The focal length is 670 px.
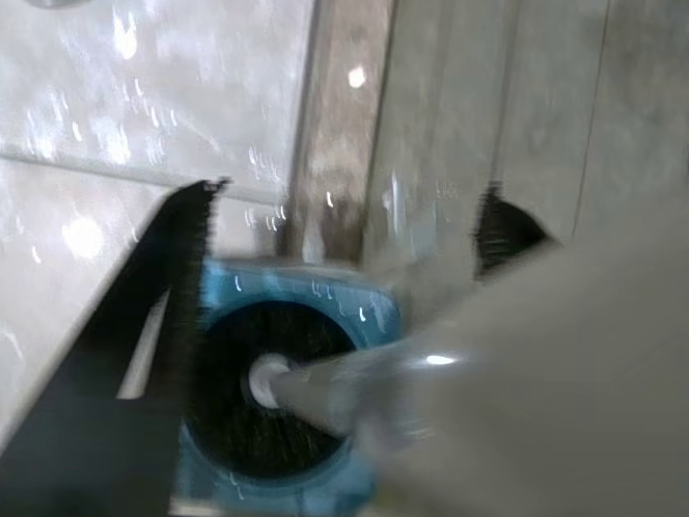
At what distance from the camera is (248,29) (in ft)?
1.573

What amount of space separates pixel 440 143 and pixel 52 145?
269 millimetres

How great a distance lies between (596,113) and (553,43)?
6.2cm

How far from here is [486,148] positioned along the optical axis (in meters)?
0.497

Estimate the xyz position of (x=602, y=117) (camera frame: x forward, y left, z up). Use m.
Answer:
(0.522, -0.194, 0.107)

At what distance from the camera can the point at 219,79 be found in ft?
1.547

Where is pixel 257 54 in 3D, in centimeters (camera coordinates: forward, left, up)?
(48.1, 6.4, 14.9)

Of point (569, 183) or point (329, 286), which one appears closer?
point (329, 286)

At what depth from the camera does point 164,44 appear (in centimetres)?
46.2

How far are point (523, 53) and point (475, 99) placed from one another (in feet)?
0.177

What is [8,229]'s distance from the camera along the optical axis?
0.410m

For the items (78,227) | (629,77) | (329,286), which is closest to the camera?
(329,286)

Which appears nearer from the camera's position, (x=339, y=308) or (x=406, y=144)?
(x=339, y=308)

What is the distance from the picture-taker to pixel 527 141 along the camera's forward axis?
507 mm

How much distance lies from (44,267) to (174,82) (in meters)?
0.158

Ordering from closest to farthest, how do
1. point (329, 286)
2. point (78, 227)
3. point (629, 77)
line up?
point (329, 286) → point (78, 227) → point (629, 77)

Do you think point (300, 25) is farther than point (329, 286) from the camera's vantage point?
Yes

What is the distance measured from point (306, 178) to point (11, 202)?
19.3 cm

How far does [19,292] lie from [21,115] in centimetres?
12.1

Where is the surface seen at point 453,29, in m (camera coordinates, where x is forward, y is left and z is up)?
(0.489, -0.078, 0.166)

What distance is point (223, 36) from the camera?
0.474 m

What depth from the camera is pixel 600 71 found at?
524 millimetres

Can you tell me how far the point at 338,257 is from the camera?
17.36 inches
